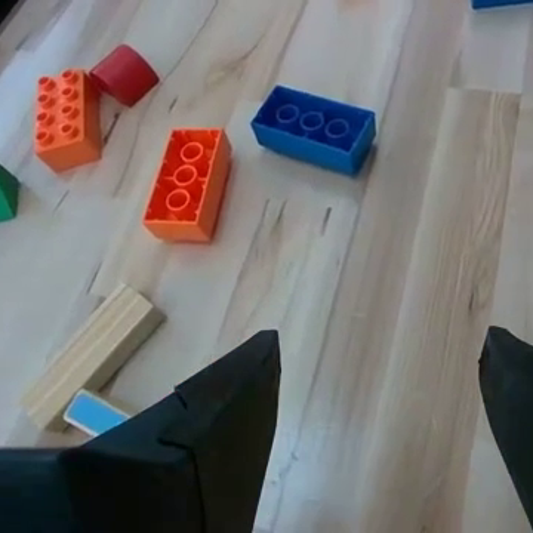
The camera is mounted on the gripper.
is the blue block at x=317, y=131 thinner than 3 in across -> yes
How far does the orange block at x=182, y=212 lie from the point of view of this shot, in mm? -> Approximately 254 mm.
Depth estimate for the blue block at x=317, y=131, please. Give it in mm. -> Maybe 268 mm.
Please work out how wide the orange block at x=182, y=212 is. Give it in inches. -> 1.5 in
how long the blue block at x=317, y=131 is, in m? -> close to 0.068 m
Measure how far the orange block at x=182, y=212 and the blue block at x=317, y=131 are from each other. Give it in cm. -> About 8.6 cm, straight-line.
